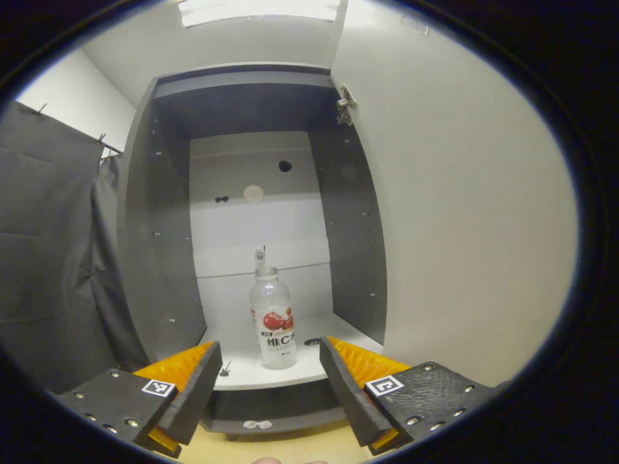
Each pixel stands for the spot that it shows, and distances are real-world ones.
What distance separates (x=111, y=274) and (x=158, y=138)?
0.834 m

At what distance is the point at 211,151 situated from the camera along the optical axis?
53.5 centimetres

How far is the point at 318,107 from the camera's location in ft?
1.417

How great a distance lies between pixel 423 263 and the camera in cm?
24.2

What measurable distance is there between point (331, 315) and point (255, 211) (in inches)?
16.20

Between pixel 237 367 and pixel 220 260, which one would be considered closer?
pixel 237 367

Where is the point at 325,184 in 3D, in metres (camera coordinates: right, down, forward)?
(0.048, -0.146, 0.550)

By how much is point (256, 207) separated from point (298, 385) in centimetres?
50.4

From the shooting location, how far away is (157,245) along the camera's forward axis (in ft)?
0.924

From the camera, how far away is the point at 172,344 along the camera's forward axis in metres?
0.247

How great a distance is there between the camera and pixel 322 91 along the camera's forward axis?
0.350 meters

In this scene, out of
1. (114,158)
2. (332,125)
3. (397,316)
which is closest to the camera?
(397,316)

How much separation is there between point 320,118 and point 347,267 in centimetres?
44.2

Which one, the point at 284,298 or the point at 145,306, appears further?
the point at 284,298

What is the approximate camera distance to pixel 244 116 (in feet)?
1.440

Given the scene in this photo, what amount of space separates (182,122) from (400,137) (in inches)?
19.41

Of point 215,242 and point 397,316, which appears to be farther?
point 215,242

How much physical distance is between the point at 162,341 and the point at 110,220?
0.915 metres

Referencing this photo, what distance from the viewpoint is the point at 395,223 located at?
11.52 inches

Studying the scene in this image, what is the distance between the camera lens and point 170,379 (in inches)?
2.55

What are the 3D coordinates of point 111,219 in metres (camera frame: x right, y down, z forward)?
(-0.968, -0.080, 0.666)

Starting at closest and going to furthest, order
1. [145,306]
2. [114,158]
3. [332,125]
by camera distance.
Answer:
[145,306], [332,125], [114,158]

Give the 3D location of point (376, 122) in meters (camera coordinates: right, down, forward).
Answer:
(0.116, -0.195, 0.273)
